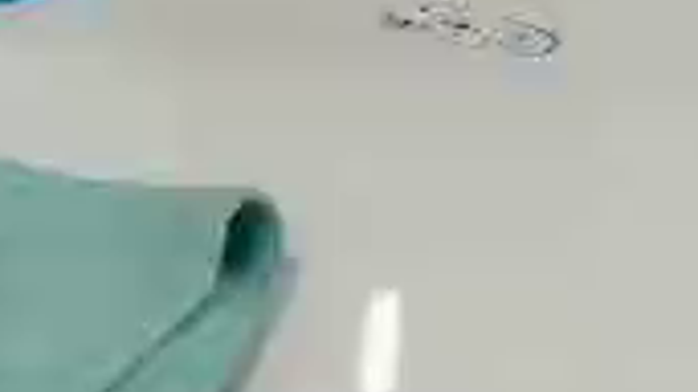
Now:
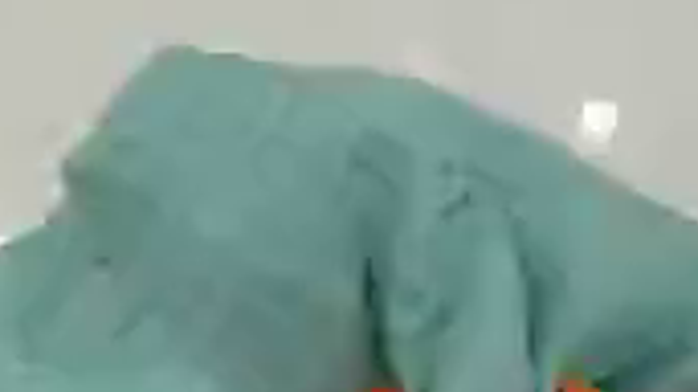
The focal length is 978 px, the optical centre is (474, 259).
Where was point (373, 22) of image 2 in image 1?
out of view
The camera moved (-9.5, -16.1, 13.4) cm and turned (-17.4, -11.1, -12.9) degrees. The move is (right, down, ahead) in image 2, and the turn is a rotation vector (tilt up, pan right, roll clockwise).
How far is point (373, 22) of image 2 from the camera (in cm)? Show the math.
Match in image 1: out of view, so can't triangulate
Depth by eye ≈ 28.5 cm
